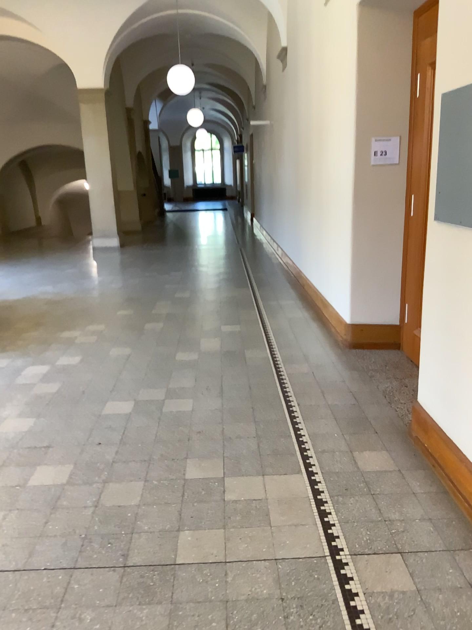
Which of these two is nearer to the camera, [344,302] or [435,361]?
[435,361]

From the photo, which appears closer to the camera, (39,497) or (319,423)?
(39,497)

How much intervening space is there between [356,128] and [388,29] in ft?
2.43

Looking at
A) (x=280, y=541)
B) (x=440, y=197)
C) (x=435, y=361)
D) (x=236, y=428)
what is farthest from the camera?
(x=236, y=428)

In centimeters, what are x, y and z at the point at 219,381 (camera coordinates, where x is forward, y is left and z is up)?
(392, 12, -55)

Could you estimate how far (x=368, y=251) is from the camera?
437 centimetres

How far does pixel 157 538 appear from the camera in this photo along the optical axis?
2.25 m

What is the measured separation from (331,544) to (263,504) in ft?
1.31

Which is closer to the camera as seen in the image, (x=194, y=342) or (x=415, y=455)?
(x=415, y=455)

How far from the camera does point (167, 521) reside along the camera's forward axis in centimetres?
236

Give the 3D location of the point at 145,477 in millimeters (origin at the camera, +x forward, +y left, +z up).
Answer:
(2711, 465, -874)

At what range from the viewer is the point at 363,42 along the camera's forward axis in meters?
4.03

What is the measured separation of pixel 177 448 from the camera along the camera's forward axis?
3.00 meters

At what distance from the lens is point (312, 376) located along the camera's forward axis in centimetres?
395

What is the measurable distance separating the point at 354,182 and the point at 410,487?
253cm

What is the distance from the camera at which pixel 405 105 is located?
4.10m

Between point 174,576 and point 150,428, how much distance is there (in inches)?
50.3

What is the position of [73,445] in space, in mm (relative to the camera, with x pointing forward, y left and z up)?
(3061, 941, -801)

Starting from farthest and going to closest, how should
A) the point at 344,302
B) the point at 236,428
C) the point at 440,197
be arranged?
the point at 344,302 > the point at 236,428 > the point at 440,197

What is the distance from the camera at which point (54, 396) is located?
3.76 metres

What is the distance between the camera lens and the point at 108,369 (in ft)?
13.9

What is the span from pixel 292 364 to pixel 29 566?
8.30 feet

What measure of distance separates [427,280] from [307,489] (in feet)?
4.06
